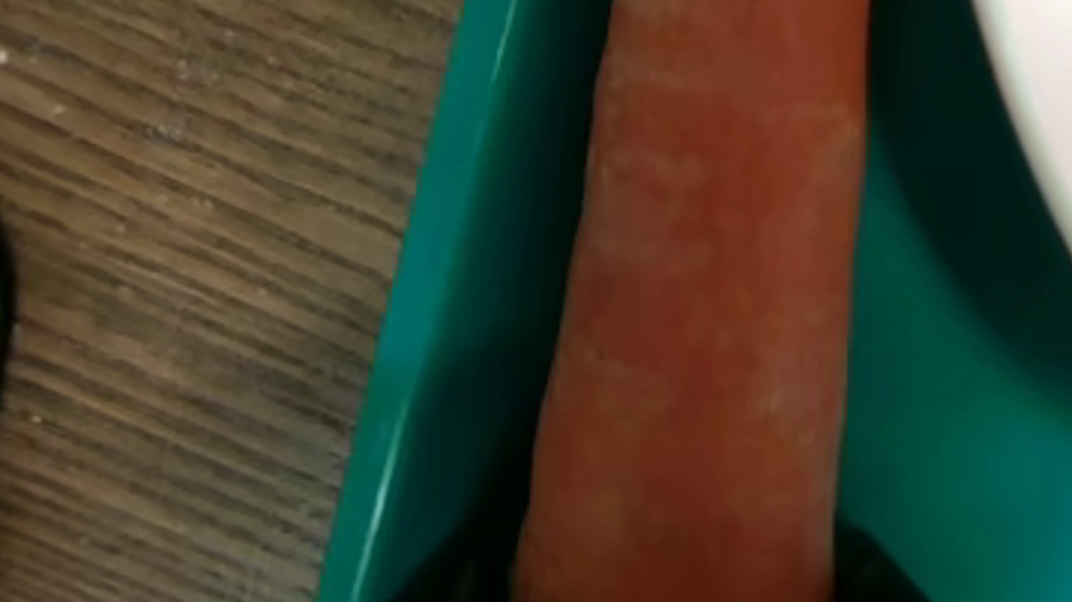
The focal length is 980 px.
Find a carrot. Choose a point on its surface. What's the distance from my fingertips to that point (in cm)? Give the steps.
Where the fingertips would meet: pixel (649, 575), depth: about 9.5 cm
Carrot: pixel (678, 528), depth: about 7.3 cm
Ahead = object depth - fingertip depth = 7.3 - 9.5 = -2.2 cm
Right of the fingertips: about 0.2 cm
Down from the fingertips: about -1.1 cm
Distance = sqrt(ahead^2 + right^2 + down^2) = sqrt((-2.2)^2 + 0.2^2 + (-1.1)^2) = 2.5 cm
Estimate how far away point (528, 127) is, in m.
0.094
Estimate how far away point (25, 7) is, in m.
0.100
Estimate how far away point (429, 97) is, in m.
0.097
